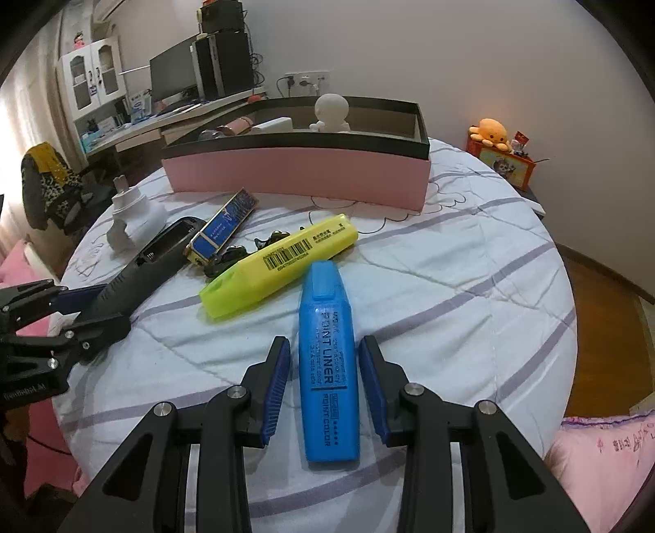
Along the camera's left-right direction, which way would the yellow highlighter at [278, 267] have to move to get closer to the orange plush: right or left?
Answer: right
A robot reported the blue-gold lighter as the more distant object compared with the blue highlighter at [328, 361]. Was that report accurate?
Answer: yes
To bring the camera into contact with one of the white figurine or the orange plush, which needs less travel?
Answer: the white figurine
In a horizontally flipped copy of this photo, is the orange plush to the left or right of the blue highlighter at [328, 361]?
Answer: left
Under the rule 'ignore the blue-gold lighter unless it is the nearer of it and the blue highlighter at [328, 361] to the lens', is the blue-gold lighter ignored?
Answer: yes
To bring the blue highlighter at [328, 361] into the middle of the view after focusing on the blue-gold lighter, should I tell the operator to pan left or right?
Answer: right
